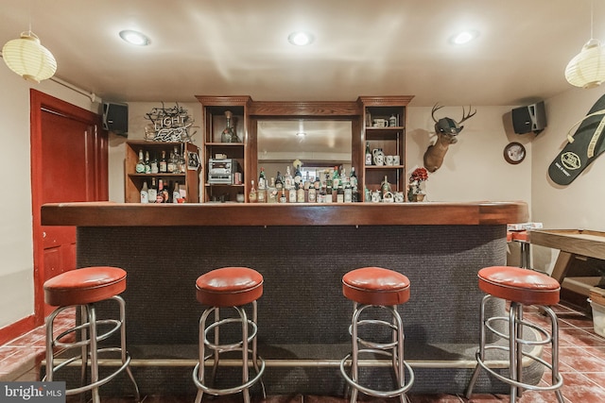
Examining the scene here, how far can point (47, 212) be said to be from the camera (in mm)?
1614

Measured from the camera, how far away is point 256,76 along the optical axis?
2.98 meters

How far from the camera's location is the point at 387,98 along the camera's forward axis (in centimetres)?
345

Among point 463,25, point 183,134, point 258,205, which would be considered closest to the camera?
point 258,205

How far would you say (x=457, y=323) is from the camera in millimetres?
1813

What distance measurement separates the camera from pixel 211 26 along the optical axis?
2.10m

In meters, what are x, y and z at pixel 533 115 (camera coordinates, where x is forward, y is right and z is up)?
(3.62, 2.95, 1.10)

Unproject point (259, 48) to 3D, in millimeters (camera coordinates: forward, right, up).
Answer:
(2406, -365, 1299)

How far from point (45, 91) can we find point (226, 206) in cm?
275

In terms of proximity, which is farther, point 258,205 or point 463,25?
point 463,25

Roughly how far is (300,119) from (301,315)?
2.77 m

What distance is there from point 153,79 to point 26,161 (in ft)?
4.63

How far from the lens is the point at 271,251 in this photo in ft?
5.93

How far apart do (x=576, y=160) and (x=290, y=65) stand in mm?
3400

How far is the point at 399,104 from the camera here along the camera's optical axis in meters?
3.46

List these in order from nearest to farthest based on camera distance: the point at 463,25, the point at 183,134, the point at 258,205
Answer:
the point at 258,205, the point at 463,25, the point at 183,134

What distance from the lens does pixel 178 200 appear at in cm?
356

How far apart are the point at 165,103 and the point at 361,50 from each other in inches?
109

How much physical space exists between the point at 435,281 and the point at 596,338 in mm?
1808

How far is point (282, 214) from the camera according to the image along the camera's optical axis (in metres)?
1.60

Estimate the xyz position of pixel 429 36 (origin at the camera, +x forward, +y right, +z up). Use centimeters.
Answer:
(221, 99, 129)

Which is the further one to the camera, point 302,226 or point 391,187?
point 391,187

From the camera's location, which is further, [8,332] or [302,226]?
[8,332]
